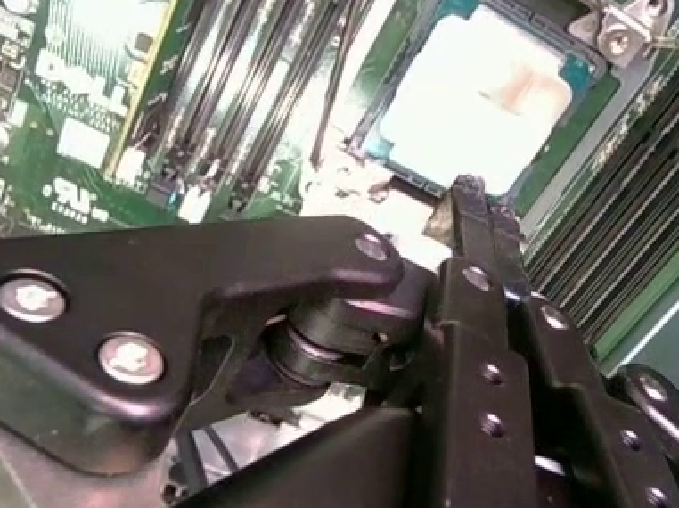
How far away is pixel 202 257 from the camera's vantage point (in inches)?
3.70

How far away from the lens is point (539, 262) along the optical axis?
0.22 m

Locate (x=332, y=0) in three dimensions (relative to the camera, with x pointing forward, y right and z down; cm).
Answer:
(19.0, -0.2, -6.6)

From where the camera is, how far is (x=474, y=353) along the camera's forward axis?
0.09 meters

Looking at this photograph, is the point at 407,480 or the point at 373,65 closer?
the point at 407,480

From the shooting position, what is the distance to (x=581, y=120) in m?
0.20

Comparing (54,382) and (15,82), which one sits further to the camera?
(15,82)

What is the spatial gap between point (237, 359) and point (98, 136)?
139 mm

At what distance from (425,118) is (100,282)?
132 mm

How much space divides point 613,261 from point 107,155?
0.16 metres

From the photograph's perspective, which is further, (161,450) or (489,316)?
(489,316)

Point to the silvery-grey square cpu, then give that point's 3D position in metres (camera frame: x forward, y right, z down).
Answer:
(490, 102), at (0.192, 0.042, -0.041)

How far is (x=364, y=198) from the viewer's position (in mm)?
214

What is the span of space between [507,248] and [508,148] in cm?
6.5

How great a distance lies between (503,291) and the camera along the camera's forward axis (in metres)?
0.12

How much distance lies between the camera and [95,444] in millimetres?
68

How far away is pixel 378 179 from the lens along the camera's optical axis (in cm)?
21.0

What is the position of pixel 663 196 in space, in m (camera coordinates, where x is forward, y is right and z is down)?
(0.208, 0.099, -0.018)
